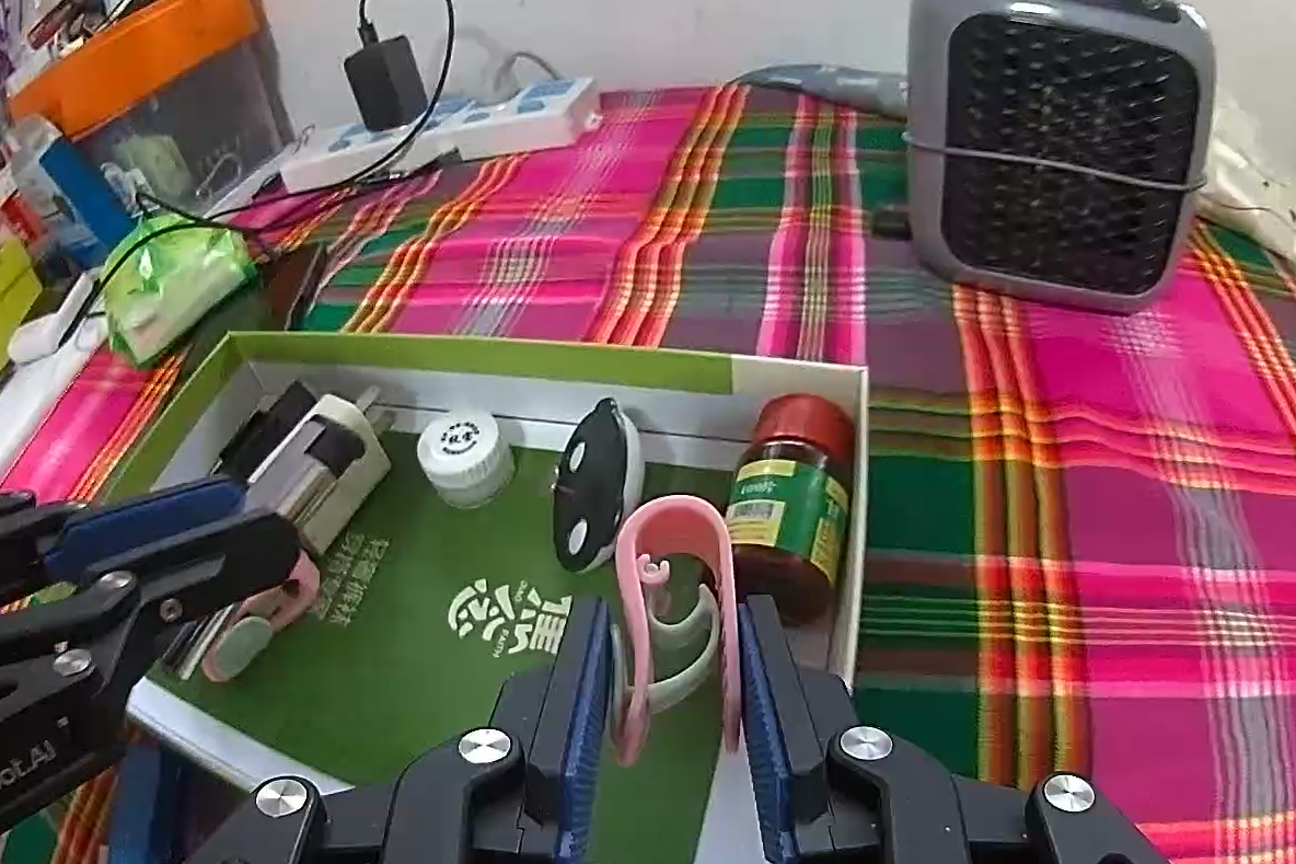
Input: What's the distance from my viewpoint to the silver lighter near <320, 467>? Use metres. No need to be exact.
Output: Looks like 0.15m.
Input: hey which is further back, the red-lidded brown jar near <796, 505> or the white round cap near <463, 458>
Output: The white round cap is the more distant one.
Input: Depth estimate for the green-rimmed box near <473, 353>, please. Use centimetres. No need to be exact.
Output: 21cm or so.
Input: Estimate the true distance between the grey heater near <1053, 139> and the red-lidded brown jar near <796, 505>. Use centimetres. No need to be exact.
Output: Roughly 16cm.
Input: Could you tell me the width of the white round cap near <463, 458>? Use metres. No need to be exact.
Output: Something like 0.03m.
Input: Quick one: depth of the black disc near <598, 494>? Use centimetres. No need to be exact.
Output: I'd estimate 17cm.
